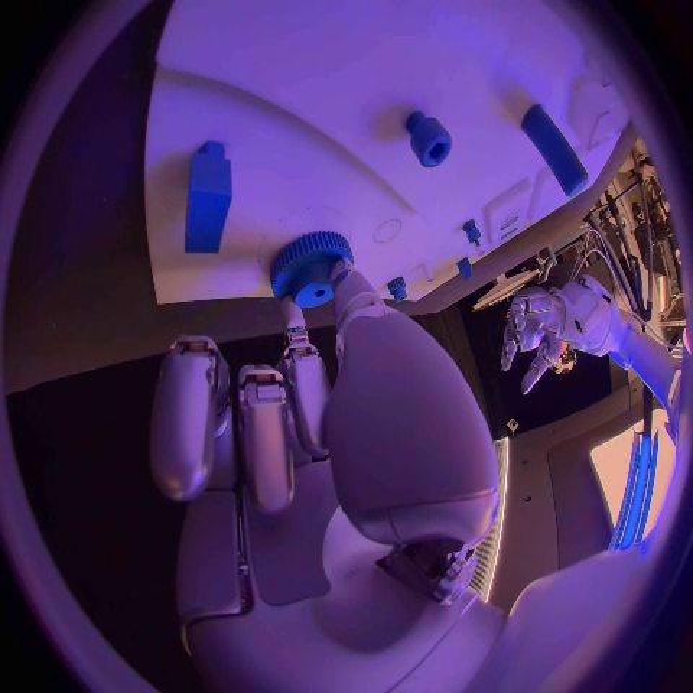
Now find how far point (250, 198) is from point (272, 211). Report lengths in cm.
1.4
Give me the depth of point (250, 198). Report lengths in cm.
7.2
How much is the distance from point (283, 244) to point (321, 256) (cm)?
2.4
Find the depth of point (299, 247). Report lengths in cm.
11.0
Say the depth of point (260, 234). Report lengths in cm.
9.5
